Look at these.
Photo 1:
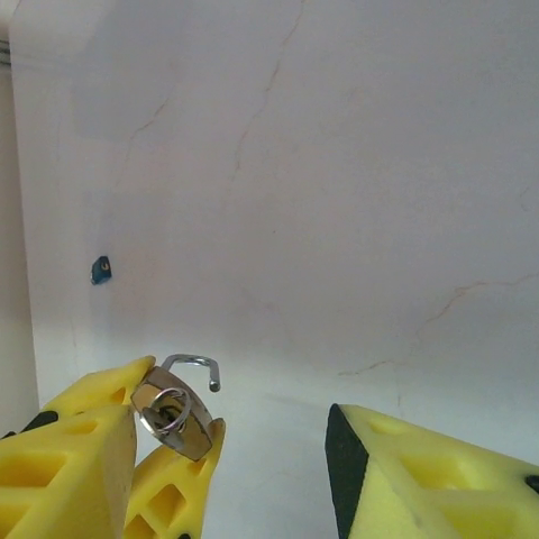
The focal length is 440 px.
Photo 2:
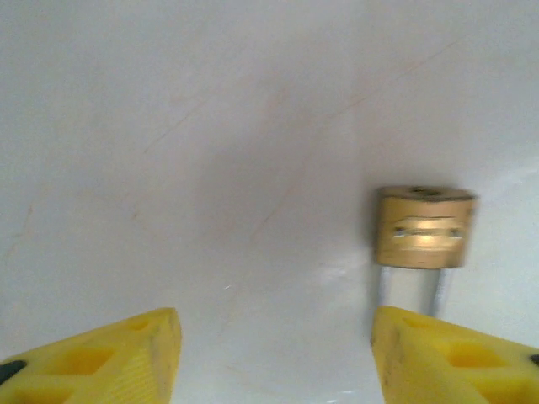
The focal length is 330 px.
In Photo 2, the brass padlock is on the right.
